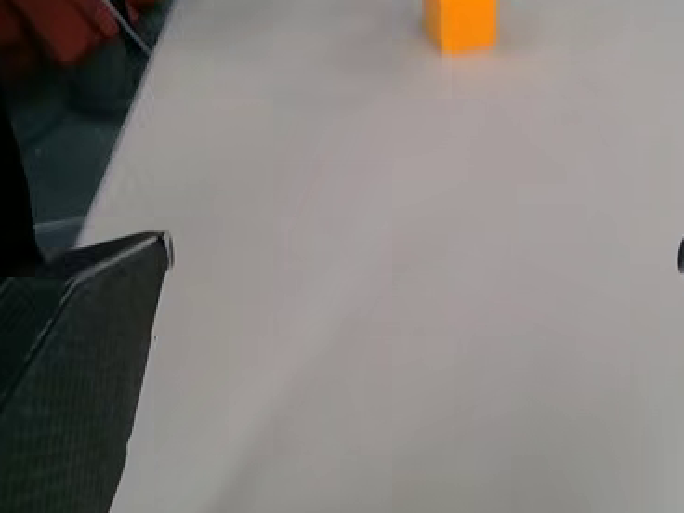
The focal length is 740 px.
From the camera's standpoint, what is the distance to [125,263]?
0.284ft

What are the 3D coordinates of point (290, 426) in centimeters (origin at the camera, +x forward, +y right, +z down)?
(23.9, -1.6, 5.4)

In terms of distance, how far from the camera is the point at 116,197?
13.18 inches

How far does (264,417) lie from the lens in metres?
0.243

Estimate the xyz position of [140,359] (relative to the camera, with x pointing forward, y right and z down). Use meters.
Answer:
(0.095, -0.026, 0.013)

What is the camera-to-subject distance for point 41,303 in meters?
0.073

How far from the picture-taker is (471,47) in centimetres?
38.3

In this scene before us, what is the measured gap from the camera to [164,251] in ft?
0.326

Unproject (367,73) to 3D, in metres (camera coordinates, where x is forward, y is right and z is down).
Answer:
(0.382, 0.013, -0.098)

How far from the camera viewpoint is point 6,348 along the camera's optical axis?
67 mm

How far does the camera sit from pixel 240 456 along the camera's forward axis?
0.234 m

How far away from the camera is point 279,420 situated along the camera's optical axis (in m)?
0.241
